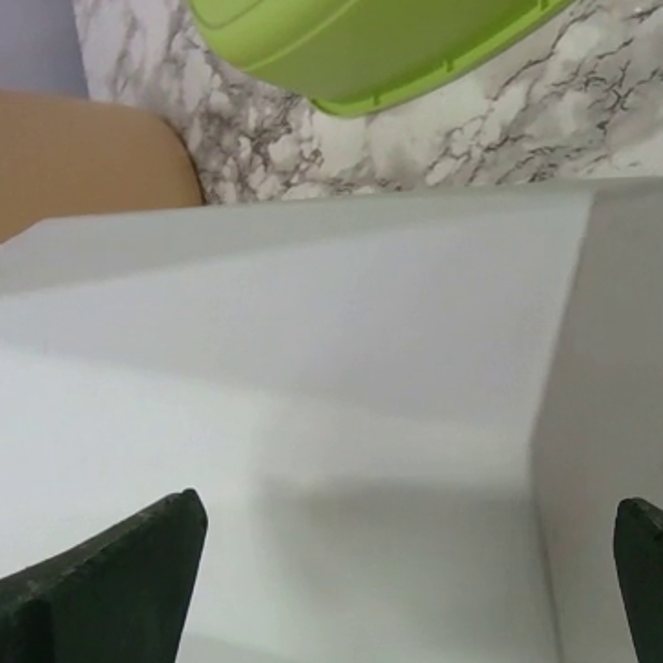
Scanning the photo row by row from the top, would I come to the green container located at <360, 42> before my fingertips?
yes
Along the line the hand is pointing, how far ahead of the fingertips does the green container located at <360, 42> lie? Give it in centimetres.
24.5 centimetres
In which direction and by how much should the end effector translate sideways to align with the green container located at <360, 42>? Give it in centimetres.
2.5 centimetres to the left
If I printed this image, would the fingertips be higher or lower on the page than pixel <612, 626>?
higher
